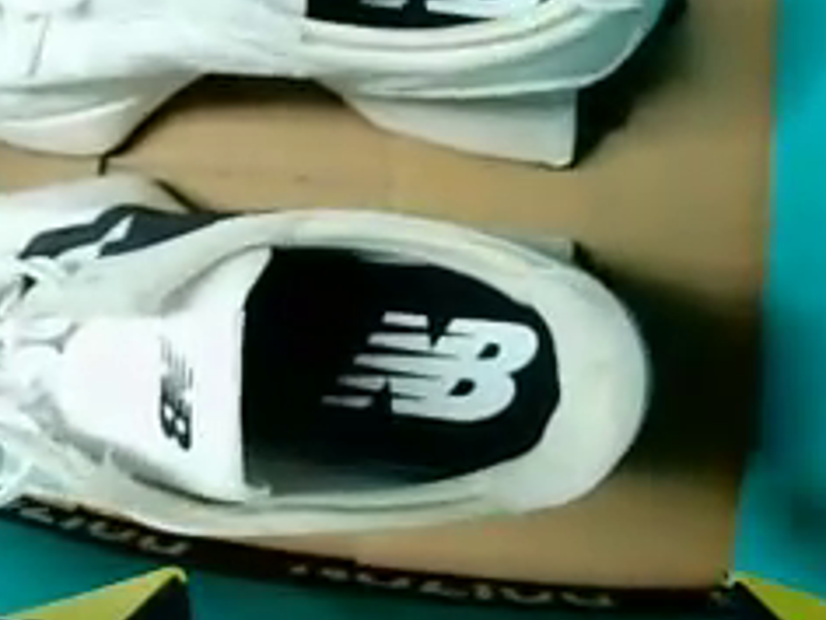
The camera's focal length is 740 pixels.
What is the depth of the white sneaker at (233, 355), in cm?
17.0
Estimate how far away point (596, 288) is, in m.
0.15
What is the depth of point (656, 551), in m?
0.26
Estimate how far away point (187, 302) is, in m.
0.15
